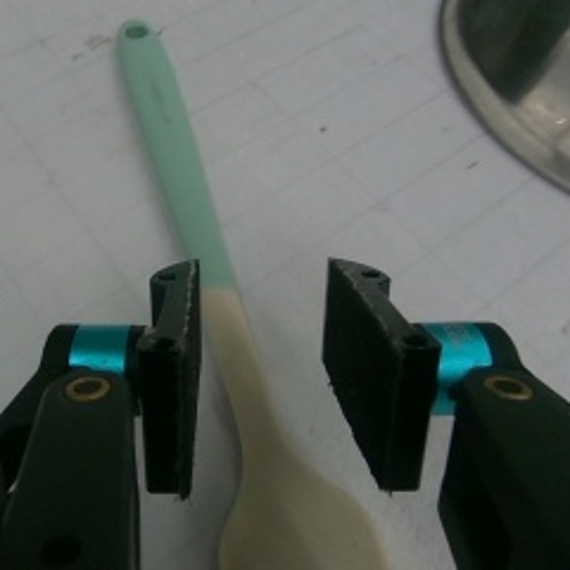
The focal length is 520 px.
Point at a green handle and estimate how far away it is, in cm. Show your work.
Pixel: (153, 89)
Opposite edges: (153, 162), (196, 149)
Size in the image = sqrt((196 - 153)**2 + (162 - 149)**2) = 45 px
Real size ~ 1.3 cm
Distance from the camera = focal length * real size / size in the image = 520 * 1.3 / 45 = 15.0 cm
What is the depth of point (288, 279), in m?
0.13
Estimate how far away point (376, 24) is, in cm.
17.9
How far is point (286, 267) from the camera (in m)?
0.14
